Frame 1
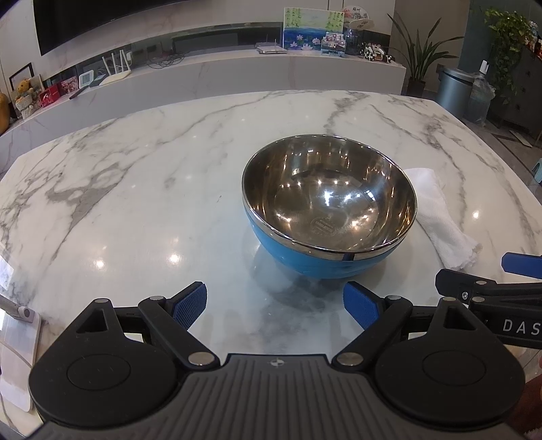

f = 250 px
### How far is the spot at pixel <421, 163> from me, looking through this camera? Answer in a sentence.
Along the camera's viewing axis, the spot at pixel <421, 163> is 31.9 centimetres out.

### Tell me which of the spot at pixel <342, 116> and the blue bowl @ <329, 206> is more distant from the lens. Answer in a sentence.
In terms of distance to the camera, between the spot at pixel <342, 116> and the blue bowl @ <329, 206> the larger belongs to the spot at pixel <342, 116>.

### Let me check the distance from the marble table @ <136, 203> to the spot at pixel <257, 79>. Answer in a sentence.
In the real scene, the marble table @ <136, 203> and the spot at pixel <257, 79> are separated by 124.8 centimetres, point to point.

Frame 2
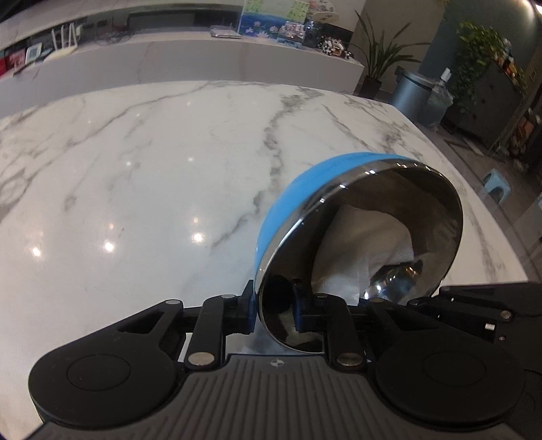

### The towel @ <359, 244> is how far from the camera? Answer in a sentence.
The distance between the camera and the towel @ <359, 244> comes out to 14.7 centimetres.

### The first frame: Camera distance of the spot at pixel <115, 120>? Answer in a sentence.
The spot at pixel <115, 120> appears at a camera distance of 42.3 centimetres.

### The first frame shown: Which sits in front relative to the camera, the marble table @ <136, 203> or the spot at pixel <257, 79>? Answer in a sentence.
Of the marble table @ <136, 203> and the spot at pixel <257, 79>, the lower depth value goes to the marble table @ <136, 203>.

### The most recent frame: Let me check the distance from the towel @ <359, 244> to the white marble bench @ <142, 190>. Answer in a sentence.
The Euclidean distance from the towel @ <359, 244> to the white marble bench @ <142, 190> measures 18.9 centimetres.

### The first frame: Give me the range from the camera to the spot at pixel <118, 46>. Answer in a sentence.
The estimated depth of the spot at pixel <118, 46> from the camera is 103.1 centimetres.

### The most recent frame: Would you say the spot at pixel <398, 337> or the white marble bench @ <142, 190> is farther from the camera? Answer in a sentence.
From the camera's viewpoint, the farther of the spot at pixel <398, 337> and the white marble bench @ <142, 190> is the white marble bench @ <142, 190>.

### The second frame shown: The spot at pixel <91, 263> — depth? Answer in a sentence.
Judging by eye, the spot at pixel <91, 263> is 15.5 centimetres from the camera.

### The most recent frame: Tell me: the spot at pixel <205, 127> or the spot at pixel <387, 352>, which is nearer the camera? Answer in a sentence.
Between the spot at pixel <205, 127> and the spot at pixel <387, 352>, the one closer to the camera is the spot at pixel <387, 352>.

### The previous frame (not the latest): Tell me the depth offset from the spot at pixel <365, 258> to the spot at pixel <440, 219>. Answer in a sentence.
The depth of the spot at pixel <440, 219> exceeds that of the spot at pixel <365, 258> by 7.3 centimetres.

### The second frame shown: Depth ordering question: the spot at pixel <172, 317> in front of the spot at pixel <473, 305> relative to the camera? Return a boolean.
true

